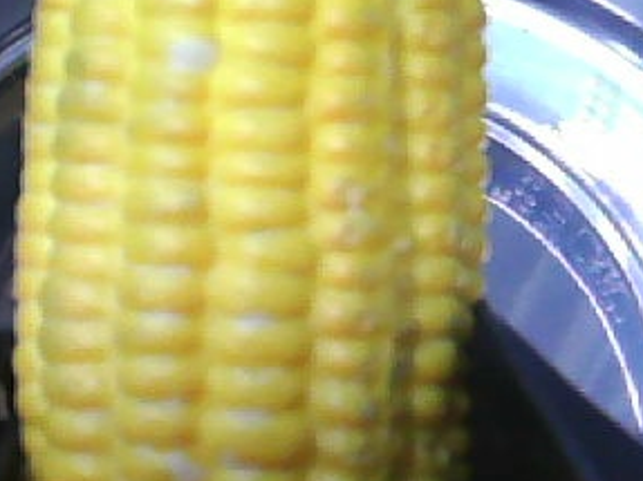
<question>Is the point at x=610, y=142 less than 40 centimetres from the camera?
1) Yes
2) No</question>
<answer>1</answer>
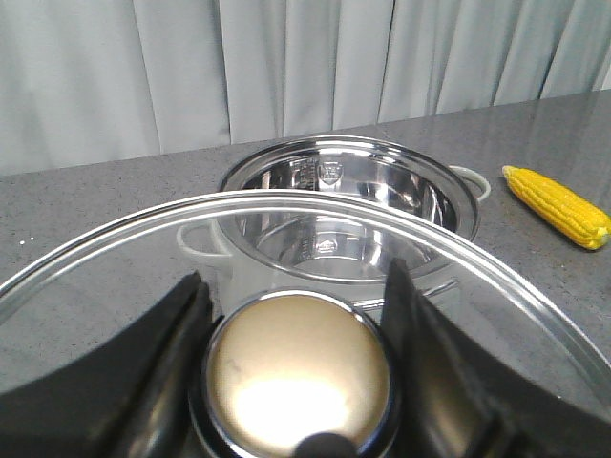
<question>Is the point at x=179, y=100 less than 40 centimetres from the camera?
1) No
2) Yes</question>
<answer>1</answer>
